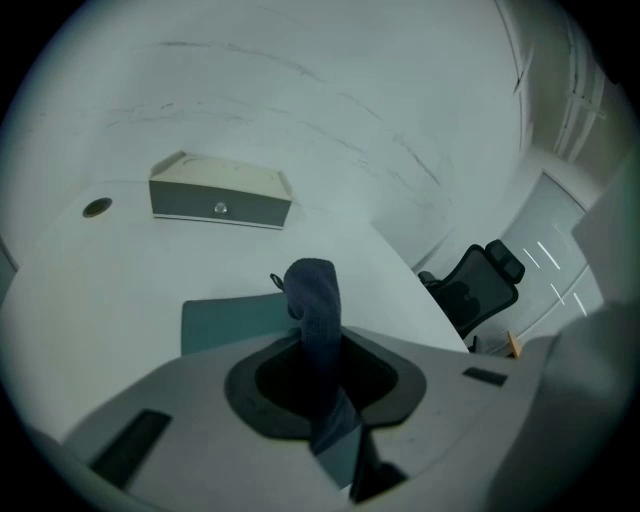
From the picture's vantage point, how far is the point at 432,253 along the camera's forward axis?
1.20 meters

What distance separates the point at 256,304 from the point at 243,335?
0.04 m

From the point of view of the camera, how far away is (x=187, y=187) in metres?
0.17

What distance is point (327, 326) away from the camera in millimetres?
84

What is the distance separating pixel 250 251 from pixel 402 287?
33.9 cm

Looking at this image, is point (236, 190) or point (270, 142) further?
point (270, 142)

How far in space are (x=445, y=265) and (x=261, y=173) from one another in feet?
7.47

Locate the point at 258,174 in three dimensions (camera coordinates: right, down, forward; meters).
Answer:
(-0.128, -0.167, 0.273)

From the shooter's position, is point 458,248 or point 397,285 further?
point 458,248

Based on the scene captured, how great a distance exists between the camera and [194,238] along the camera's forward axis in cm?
18.4

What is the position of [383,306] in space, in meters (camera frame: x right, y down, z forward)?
(0.116, 0.094, 0.260)

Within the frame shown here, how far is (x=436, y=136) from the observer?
14.47 inches

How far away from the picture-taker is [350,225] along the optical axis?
18.24 inches

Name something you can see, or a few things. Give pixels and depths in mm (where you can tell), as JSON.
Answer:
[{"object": "cloth", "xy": [312, 295], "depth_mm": 92}, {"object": "office chair", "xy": [481, 284]}, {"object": "box", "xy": [220, 195], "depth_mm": 197}, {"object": "notebook", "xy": [225, 323], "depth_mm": 124}]

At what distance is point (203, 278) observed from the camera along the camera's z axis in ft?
0.50

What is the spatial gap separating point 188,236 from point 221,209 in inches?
2.57

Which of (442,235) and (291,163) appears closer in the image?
(291,163)

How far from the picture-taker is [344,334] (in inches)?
3.36
